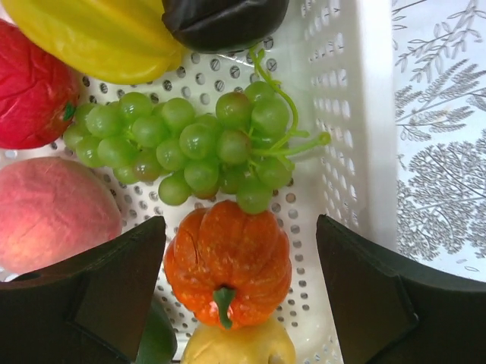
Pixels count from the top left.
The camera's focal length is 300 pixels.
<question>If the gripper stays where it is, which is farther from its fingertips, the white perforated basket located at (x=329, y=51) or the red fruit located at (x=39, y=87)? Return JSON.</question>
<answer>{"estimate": "red fruit"}</answer>
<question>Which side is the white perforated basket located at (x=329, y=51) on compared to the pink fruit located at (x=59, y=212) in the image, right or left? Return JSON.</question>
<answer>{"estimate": "right"}</answer>
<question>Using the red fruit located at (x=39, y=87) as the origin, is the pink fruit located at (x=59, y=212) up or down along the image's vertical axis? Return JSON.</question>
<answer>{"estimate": "down"}</answer>
